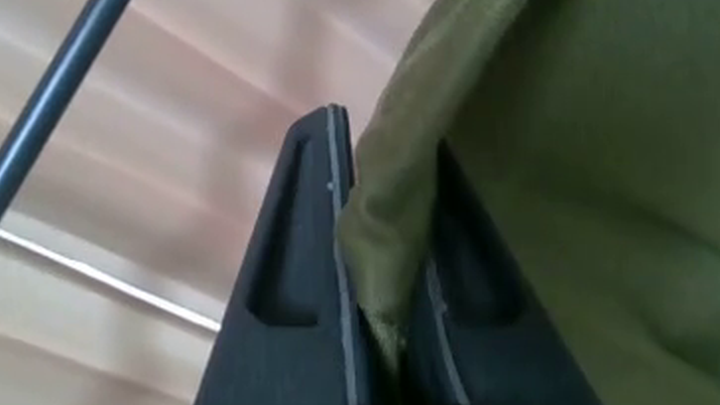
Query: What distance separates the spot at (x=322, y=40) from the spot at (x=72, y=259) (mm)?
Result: Around 381 mm, point to point.
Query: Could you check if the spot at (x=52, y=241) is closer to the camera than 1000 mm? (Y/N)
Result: Y
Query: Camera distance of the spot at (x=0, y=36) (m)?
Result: Roughly 0.604 m.
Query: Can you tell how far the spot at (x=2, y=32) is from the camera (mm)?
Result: Depth: 603 mm.
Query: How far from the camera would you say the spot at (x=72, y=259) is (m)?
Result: It's 0.685 m away.
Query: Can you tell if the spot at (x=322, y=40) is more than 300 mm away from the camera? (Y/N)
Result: Y
